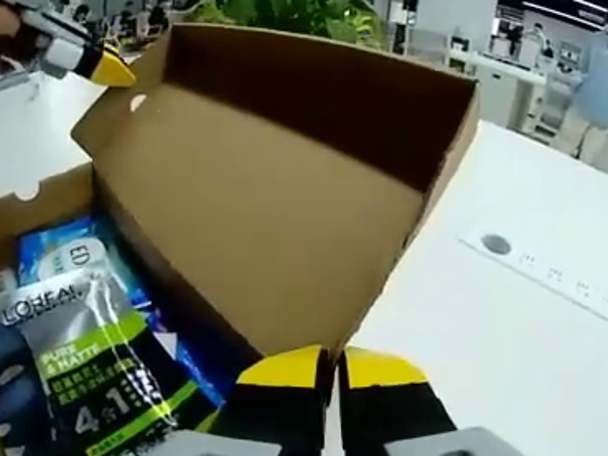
### Which one is deeper in the image, the spot at pixel (570, 344) or the spot at pixel (366, 448)?
Options: the spot at pixel (570, 344) | the spot at pixel (366, 448)
the spot at pixel (570, 344)

### So how far is the spot at pixel (297, 430) from the spot at pixel (313, 328)?
Options: 9 centimeters | 15 centimeters
9 centimeters

### What's the distance between the spot at pixel (350, 40) and the spot at pixel (109, 254)?
Options: 45 centimeters | 25 centimeters
45 centimeters

### In terms of distance from the camera, by what margin does the spot at pixel (109, 254) exceed the spot at pixel (313, 328)?
Options: 11 centimeters | 52 centimeters | 5 centimeters | 24 centimeters
11 centimeters

### How far is the spot at pixel (350, 40) from me, looking through this camera?
Options: 48 centimeters | 31 centimeters | 76 centimeters | 120 centimeters
48 centimeters

